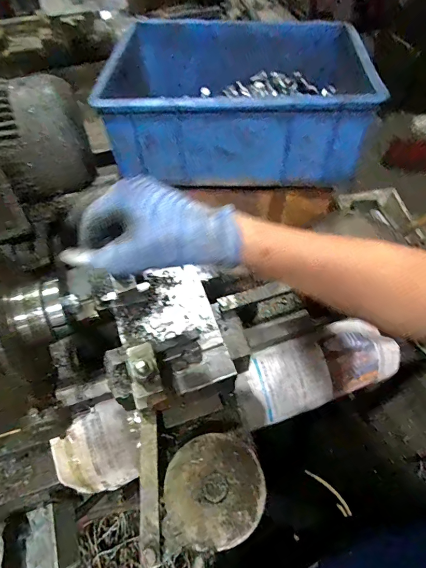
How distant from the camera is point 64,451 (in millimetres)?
523

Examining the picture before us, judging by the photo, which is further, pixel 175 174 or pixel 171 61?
pixel 171 61

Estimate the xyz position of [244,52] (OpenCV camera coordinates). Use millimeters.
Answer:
(59, -431, 678)

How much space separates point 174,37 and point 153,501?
0.728 meters

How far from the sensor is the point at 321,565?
402 millimetres

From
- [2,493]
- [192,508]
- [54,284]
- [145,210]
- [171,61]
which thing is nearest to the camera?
[145,210]

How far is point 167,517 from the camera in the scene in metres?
0.348

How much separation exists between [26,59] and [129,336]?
43.40 inches

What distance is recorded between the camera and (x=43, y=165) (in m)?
0.589

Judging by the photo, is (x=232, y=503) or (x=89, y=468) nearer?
(x=232, y=503)

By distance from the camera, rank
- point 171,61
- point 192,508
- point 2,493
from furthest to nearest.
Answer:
1. point 171,61
2. point 2,493
3. point 192,508

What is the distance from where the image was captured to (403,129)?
6.988ft

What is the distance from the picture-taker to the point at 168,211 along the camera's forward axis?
27.6 centimetres

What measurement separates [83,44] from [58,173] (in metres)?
0.638

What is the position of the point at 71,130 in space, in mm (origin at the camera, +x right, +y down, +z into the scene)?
(-231, -250, 593)

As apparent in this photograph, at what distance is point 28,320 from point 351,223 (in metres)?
0.519

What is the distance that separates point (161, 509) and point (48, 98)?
0.592 meters

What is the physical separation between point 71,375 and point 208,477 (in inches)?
9.87

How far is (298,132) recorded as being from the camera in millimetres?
521

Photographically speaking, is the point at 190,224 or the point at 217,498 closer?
the point at 190,224

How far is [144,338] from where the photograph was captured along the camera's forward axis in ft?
1.384

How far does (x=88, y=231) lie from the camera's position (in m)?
0.303

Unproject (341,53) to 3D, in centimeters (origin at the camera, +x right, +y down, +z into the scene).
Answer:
(22.6, -40.5, 64.1)
